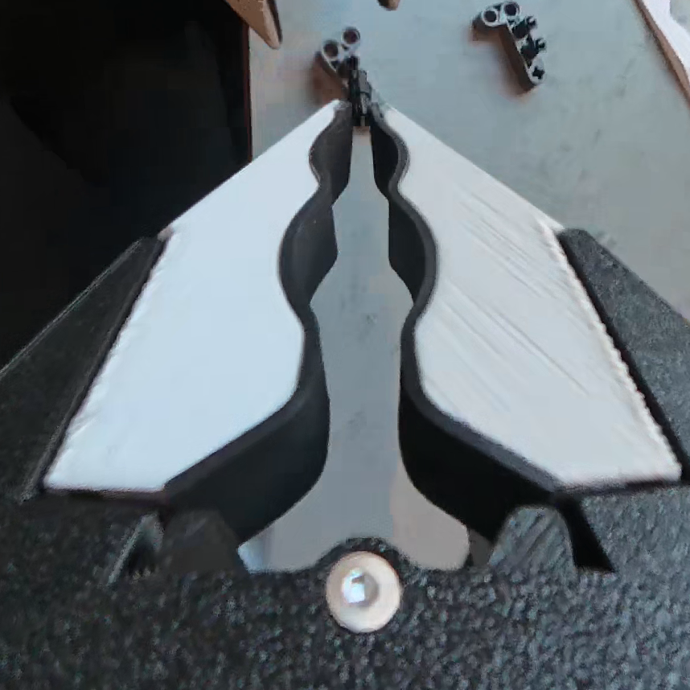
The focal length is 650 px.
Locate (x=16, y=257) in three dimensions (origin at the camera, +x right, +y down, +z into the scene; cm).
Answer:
(-12.9, -3.8, 26.0)

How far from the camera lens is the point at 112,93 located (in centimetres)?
31.8

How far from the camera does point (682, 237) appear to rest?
226 millimetres

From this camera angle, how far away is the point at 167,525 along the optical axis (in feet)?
0.226

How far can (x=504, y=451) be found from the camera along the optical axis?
0.071 metres

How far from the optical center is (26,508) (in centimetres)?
6.8

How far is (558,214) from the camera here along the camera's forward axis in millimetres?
216

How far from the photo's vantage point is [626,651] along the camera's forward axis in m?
0.055

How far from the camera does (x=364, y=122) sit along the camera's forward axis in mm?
190

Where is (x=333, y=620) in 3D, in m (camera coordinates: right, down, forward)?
(-0.001, 0.020, 0.058)

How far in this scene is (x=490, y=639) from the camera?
0.056m

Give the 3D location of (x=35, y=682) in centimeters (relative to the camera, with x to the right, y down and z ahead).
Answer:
(-2.2, 2.2, 5.5)
